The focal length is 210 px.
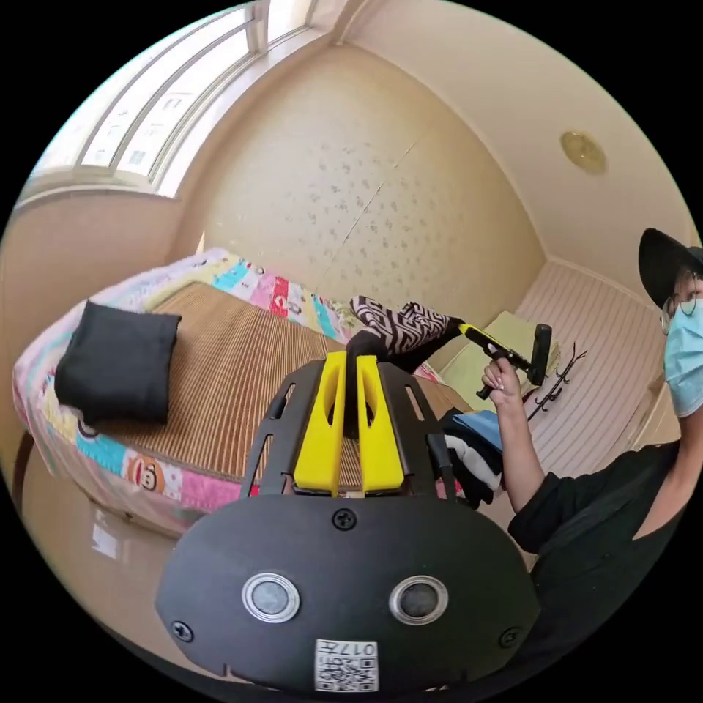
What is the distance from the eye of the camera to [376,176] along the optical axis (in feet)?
4.319

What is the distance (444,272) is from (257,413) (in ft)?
7.017

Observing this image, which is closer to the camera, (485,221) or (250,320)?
(250,320)

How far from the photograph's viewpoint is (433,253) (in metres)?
1.789

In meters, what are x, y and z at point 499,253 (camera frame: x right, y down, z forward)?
(1.724, -1.262, 1.898)

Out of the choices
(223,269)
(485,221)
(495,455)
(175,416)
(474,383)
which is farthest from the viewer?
(474,383)

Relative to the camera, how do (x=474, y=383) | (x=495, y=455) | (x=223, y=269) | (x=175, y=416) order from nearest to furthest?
(x=175, y=416) → (x=495, y=455) → (x=223, y=269) → (x=474, y=383)

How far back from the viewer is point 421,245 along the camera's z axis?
1.730 metres

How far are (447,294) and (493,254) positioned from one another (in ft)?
2.676

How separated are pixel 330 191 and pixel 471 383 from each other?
254.7cm

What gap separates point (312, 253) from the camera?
5.209ft

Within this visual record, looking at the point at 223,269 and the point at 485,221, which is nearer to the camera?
the point at 223,269

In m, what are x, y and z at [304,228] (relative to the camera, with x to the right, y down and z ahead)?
(-0.405, -1.067, 1.466)

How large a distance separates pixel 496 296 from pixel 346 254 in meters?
2.008

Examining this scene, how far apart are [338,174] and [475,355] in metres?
2.522

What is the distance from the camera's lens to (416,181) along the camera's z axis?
1373mm

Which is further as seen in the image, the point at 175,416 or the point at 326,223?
the point at 326,223

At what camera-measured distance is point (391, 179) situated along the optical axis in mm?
1346

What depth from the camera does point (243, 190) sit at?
3.822ft

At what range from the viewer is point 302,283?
170.7 cm

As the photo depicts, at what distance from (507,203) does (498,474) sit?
8.910 feet

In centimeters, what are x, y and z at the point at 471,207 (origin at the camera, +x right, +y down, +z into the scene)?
(120.7, -154.9, 156.1)

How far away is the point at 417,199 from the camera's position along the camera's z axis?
1473 mm
